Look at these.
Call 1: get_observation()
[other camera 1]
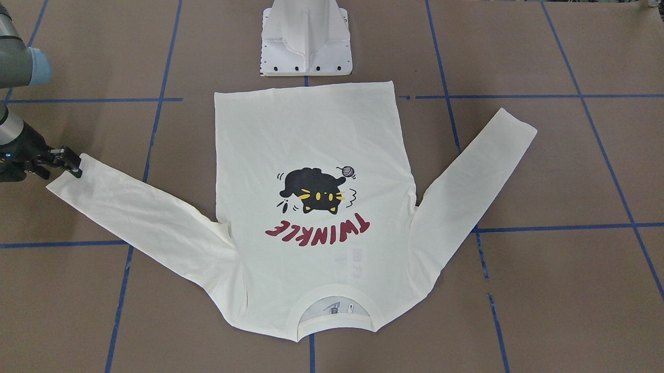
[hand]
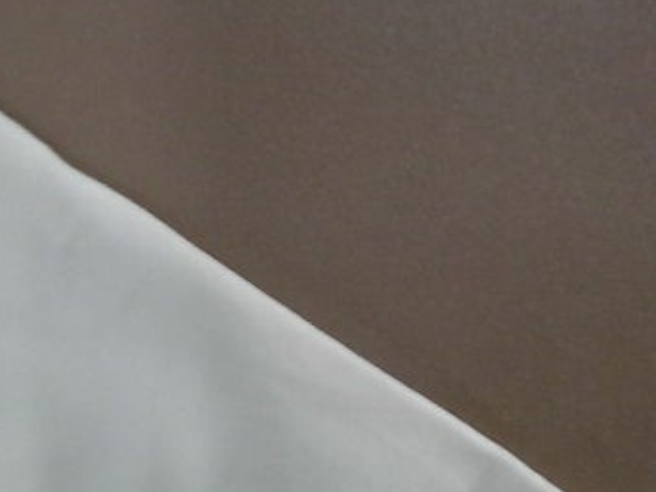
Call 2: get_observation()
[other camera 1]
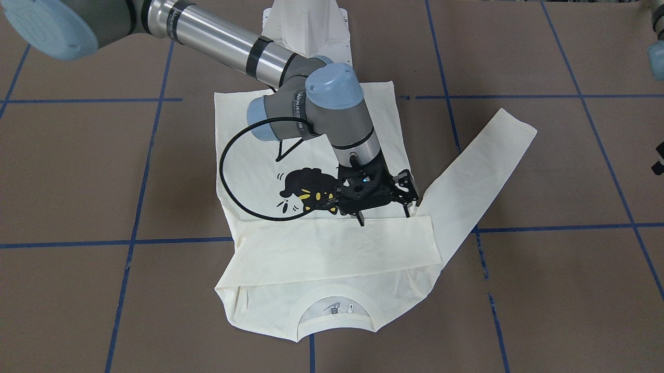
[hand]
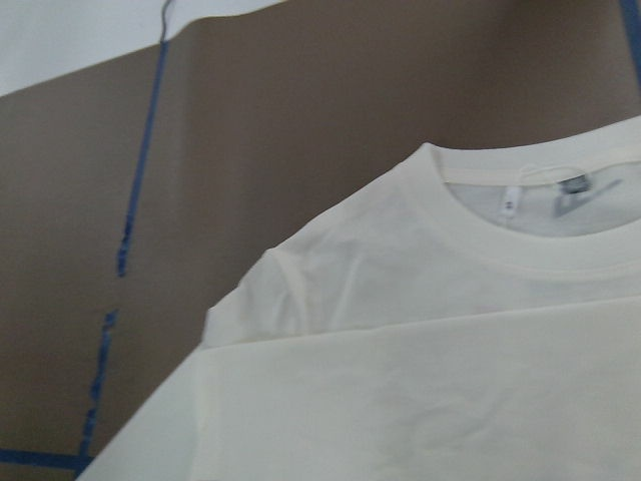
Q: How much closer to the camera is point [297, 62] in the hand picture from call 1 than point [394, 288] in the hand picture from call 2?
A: 141 millimeters
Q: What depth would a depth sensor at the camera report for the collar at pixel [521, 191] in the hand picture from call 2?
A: 288 millimeters
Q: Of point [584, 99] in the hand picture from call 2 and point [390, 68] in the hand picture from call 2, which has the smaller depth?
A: point [584, 99] in the hand picture from call 2
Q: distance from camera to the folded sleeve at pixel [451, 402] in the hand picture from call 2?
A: 262 millimeters
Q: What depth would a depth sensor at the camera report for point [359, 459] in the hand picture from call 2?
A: 270 millimeters
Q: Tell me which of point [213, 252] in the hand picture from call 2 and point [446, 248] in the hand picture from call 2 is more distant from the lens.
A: point [213, 252] in the hand picture from call 2
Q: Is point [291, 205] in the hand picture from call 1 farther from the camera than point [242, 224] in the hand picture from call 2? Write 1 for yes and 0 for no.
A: 0
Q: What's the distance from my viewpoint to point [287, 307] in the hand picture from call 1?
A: 153 millimeters
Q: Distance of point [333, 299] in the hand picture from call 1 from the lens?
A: 152 millimeters
